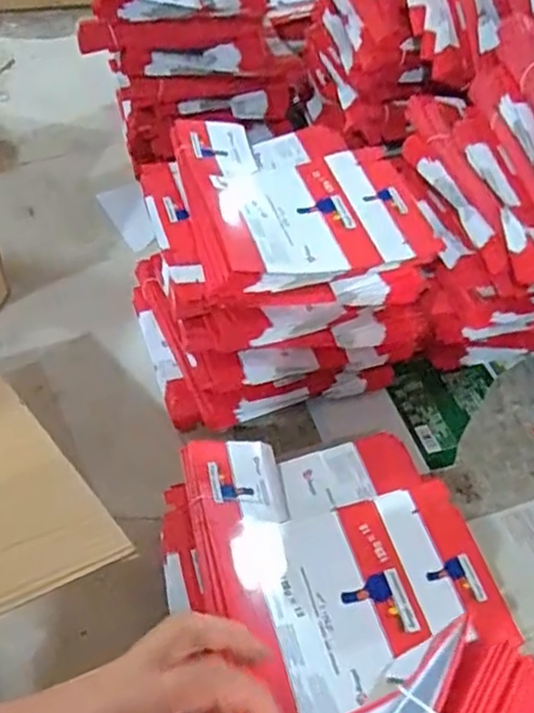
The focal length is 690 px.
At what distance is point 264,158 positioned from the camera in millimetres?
1108

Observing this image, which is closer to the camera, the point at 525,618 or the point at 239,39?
the point at 525,618

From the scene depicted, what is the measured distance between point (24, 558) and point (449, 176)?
89.1 cm

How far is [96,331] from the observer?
1.211m

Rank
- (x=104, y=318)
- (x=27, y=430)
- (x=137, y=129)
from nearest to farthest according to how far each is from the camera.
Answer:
(x=27, y=430), (x=104, y=318), (x=137, y=129)

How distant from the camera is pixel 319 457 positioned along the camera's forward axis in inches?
34.80

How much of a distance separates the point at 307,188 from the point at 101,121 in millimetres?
1035

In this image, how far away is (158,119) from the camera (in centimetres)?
147.2

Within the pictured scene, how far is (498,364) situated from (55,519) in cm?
86.4

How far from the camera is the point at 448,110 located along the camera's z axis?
1.156 meters

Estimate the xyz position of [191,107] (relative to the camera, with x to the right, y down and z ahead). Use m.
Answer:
(-0.158, -0.516, 1.448)

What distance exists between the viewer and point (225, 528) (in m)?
0.778

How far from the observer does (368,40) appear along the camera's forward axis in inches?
52.13

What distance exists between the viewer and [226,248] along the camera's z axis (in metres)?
0.959

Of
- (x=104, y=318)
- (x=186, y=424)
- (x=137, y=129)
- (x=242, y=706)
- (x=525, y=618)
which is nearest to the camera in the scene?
(x=242, y=706)

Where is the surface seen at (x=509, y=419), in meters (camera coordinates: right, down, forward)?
(0.398, 0.104, 1.135)

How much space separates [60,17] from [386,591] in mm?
2160

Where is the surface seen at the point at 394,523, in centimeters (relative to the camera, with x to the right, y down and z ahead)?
(15.0, 19.6, 80.5)

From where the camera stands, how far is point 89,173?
1583mm

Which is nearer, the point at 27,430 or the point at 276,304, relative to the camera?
the point at 27,430

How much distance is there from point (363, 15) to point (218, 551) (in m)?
1.083

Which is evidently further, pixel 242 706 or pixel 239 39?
pixel 239 39

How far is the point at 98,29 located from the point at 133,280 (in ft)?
1.651
